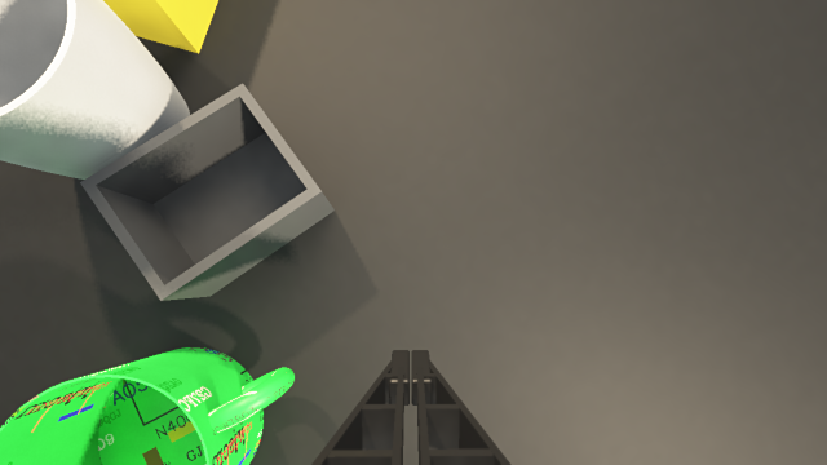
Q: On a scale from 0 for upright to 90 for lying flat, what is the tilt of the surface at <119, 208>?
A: 1°
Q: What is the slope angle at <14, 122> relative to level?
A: 90°
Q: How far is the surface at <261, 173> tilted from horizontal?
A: 0°
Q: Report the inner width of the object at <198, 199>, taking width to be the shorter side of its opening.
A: 5.9cm
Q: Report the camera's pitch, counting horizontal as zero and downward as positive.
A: 81°
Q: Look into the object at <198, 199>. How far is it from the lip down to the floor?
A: 4.5cm
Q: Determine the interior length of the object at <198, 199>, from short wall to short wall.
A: 7.9cm
